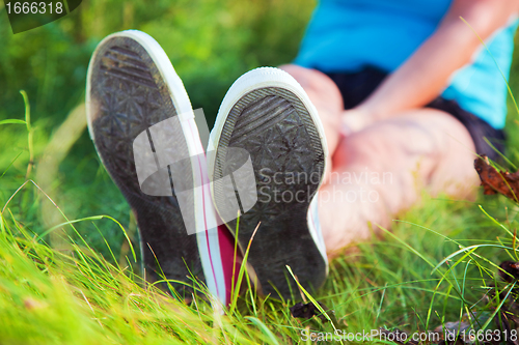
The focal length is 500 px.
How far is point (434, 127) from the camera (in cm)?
59.1
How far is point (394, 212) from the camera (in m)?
0.567
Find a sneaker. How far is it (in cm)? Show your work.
Pixel: (146, 159)
Endpoints: (113, 34), (223, 304)
Size in pixels = sqrt((223 - 113)^2 + (304 - 34)^2) = 292 px
True size: about 27.2 cm
Depth = focal length * true size / size in pixels = 500 * 27.2 / 292 = 46.6 cm
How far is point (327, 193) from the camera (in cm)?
53.0
